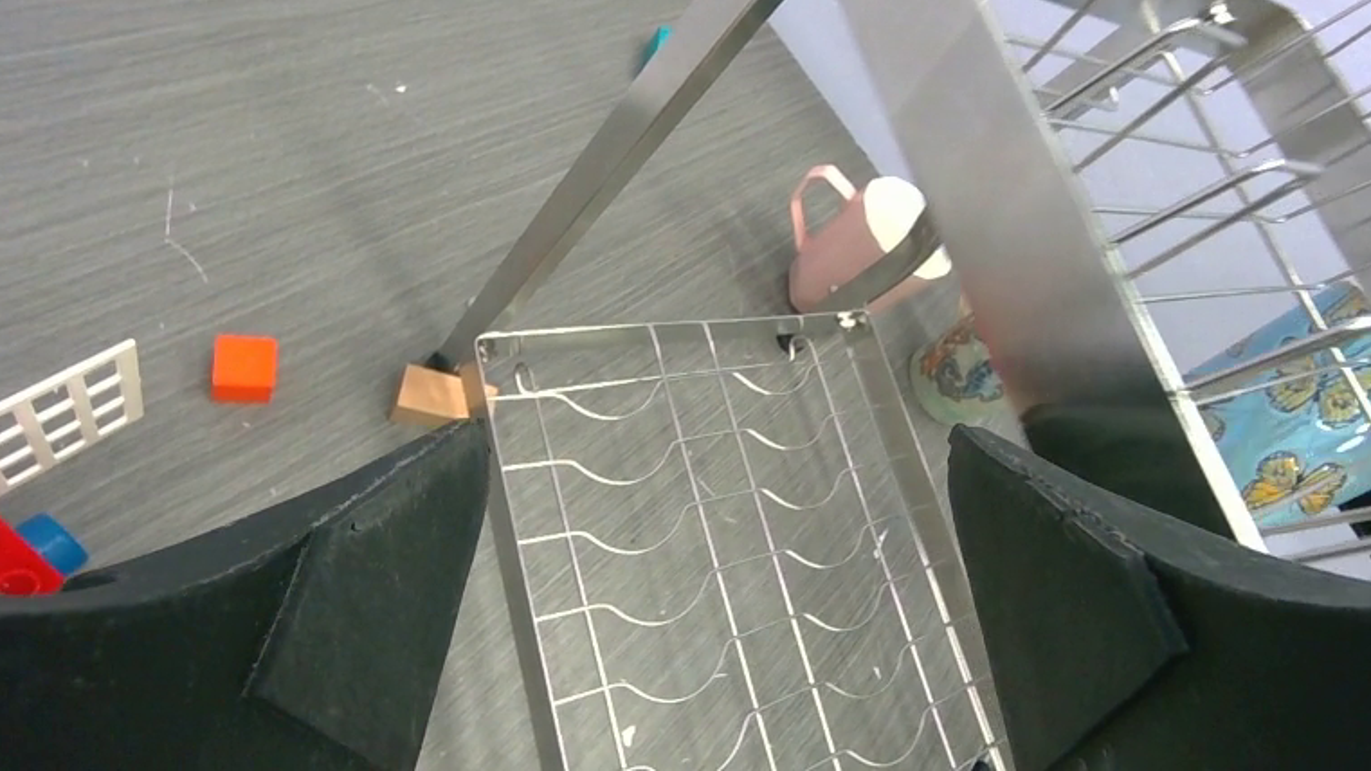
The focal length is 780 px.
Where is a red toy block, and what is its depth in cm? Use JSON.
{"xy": [6, 568], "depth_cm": 19.5}
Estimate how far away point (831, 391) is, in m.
0.61
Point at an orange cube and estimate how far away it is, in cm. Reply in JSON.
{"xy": [244, 373], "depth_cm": 36.7}
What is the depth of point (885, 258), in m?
0.50
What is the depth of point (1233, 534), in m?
0.12
